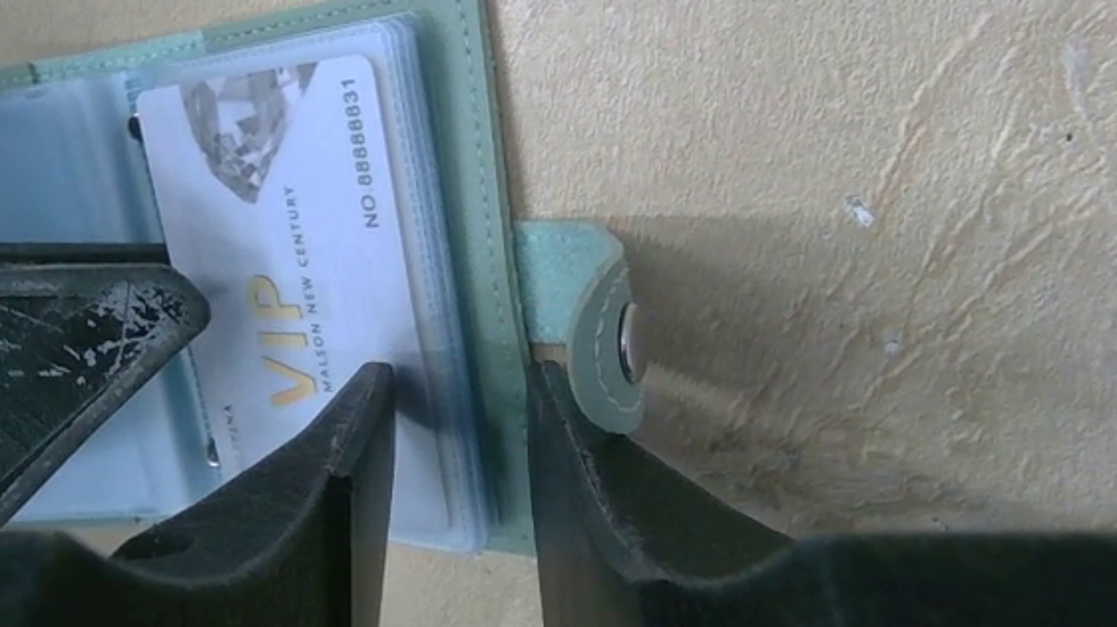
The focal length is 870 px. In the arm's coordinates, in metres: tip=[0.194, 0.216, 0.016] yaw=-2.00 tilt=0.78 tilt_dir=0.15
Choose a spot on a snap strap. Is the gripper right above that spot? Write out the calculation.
Snap strap: pixel (612, 343)
Spot straight below the gripper: (458, 379)
Offset right in the picture ≈ 0.026 m
Offset up in the picture ≈ 0.010 m
Picture right, in the arm's axes = (cos(yaw), sin(yaw)) = (cos(-2.00), sin(-2.00)) = (-0.416, -0.909)
Picture up, in the arm's axes = (-sin(yaw), cos(yaw)) = (0.909, -0.416)
Move = offset right × picture right + offset up × picture up = 0.026 × (-0.416, -0.909) + 0.010 × (0.909, -0.416) = (-0.002, -0.028) m
New position = tip + move = (0.194, 0.216) + (-0.002, -0.028) = (0.192, 0.188) m
Length of the move = √((-0.002)² + (-0.028)²) = 0.028 m
Lined up (within 0.02 m)? 0.028 ≥ 0.02, so no
